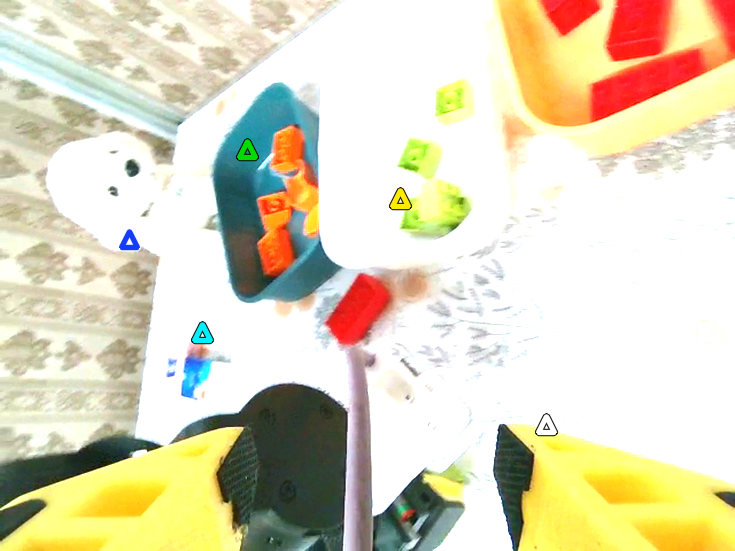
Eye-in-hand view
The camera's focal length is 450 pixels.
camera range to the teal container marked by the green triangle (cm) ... 57.9
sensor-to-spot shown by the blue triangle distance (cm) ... 55.8
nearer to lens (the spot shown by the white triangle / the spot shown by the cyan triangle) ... spot shown by the white triangle
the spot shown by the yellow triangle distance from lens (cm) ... 43.1
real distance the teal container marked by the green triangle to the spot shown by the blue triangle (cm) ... 18.6
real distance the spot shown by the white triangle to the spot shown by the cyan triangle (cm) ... 48.8
